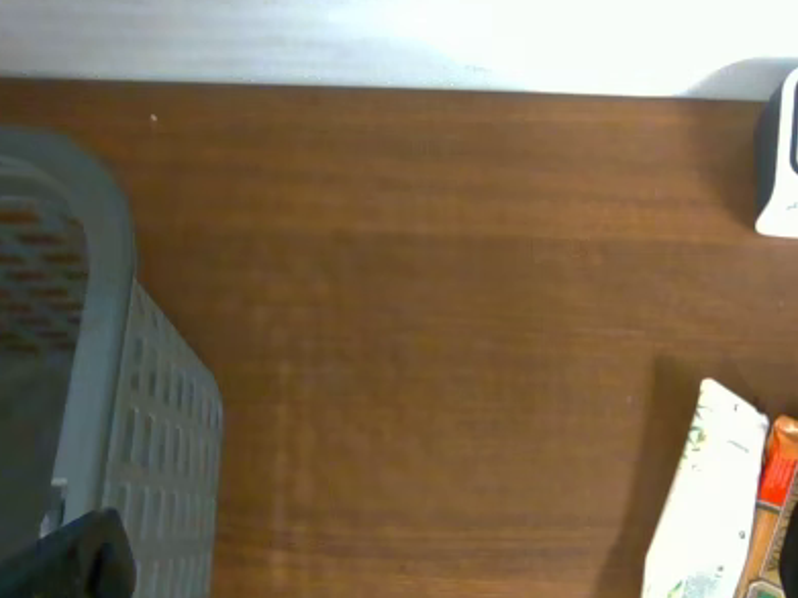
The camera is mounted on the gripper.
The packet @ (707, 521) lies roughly 435 millimeters from the fingertips.
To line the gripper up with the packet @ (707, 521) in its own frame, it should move 176 millimeters right and 274 millimeters down.
